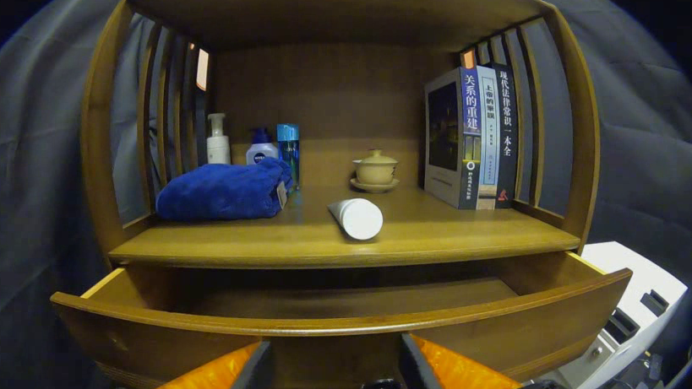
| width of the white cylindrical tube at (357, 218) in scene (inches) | 1.6 |
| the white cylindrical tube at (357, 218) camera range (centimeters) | 24.7 |
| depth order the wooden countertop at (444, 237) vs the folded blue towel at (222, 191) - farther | folded blue towel |
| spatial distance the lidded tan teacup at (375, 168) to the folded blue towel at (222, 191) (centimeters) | 26.5 |
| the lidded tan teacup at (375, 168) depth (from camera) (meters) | 0.464 |
